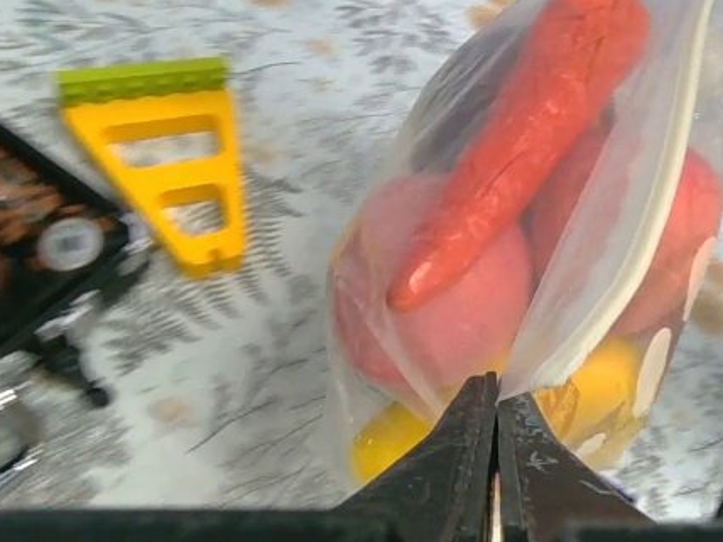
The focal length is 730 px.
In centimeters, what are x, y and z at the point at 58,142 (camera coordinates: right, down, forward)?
(-16.8, -7.2, 45.6)

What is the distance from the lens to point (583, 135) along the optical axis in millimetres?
228

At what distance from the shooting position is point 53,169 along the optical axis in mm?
401

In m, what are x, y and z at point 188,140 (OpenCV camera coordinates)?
(-0.102, -0.079, 0.476)

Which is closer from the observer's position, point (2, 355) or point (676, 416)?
point (2, 355)

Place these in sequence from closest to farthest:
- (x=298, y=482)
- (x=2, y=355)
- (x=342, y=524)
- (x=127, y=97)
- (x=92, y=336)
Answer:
(x=342, y=524)
(x=2, y=355)
(x=298, y=482)
(x=92, y=336)
(x=127, y=97)

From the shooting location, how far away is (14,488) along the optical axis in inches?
13.70

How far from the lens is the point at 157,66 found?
46.6 cm

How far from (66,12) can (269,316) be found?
0.26 metres

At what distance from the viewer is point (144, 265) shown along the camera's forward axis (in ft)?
1.33

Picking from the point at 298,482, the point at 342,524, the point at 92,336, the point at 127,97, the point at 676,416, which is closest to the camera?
the point at 342,524

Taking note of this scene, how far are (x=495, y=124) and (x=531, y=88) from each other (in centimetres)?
1.7

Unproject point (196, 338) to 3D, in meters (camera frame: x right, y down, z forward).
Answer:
(-0.084, 0.036, 0.404)

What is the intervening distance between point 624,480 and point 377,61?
0.35m

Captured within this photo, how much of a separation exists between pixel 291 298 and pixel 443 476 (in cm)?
34.0

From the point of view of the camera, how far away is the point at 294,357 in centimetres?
40.8

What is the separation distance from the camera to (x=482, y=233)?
22.0 cm

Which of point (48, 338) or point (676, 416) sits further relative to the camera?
point (676, 416)

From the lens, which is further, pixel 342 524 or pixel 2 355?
pixel 2 355

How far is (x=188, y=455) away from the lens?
0.37 meters

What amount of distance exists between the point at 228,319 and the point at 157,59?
20.0cm

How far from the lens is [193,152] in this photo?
47.2 cm

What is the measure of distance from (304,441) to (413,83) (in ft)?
0.95
